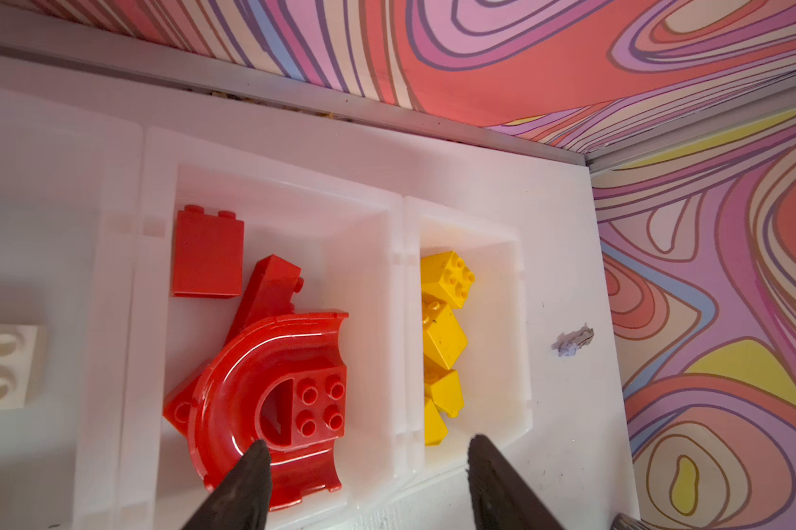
fingers-to-larger cream plastic brick located at column 2, row 353 vertical offset, gripper frame: up 0.5 cm
sideways move to the larger cream plastic brick located at column 2, row 353: left 14.7 cm
the larger cream plastic brick located at column 2, row 353 along-axis offset from the fingertips: 4.0 cm
